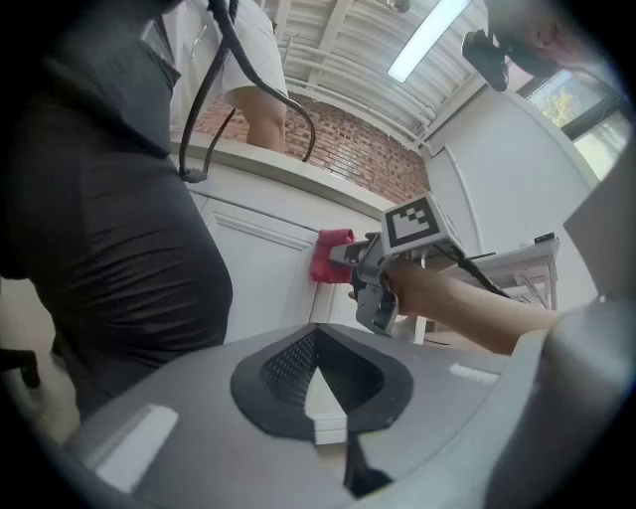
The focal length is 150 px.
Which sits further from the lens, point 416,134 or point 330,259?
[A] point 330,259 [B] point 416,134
B
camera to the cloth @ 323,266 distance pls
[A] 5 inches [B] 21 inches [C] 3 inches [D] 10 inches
D
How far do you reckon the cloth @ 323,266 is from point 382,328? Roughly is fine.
6 inches
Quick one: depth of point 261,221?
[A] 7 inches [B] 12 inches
B
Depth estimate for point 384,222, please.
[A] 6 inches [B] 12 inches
A
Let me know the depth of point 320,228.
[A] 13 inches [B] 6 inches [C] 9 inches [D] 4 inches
A
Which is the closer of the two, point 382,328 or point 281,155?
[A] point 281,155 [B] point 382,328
B
